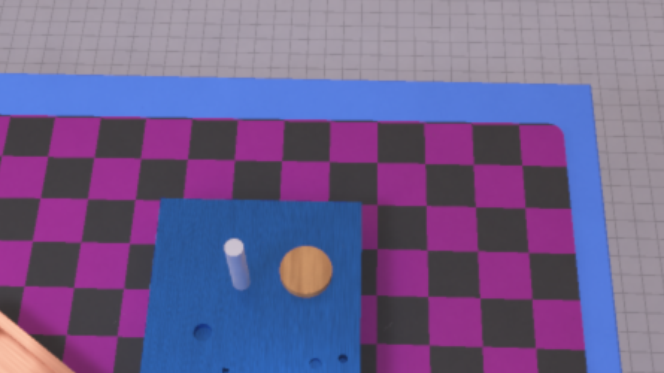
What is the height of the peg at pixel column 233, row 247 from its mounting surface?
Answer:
5.3 cm.
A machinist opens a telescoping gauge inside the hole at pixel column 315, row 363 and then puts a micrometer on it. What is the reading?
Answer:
0.8 cm.
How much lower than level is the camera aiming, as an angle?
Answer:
61°.
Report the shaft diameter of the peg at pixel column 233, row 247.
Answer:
1.2 cm.
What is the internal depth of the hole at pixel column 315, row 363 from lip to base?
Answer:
0.5 cm.
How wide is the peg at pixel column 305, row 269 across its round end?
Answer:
3.4 cm.
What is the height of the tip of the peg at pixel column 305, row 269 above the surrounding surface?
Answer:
0.7 cm.
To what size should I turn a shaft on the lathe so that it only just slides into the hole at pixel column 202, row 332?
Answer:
1.2 cm.
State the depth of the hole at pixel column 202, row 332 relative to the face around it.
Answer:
0.8 cm.
